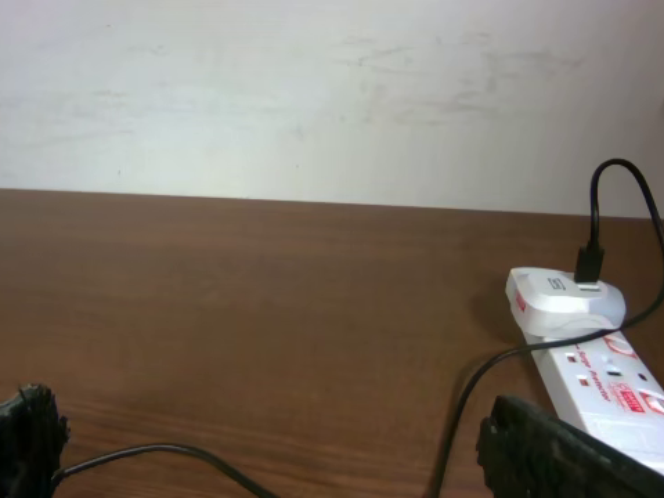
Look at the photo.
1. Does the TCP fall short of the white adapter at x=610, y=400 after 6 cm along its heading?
Yes
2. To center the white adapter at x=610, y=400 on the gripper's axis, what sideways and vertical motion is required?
20.8 cm right, 13.2 cm down
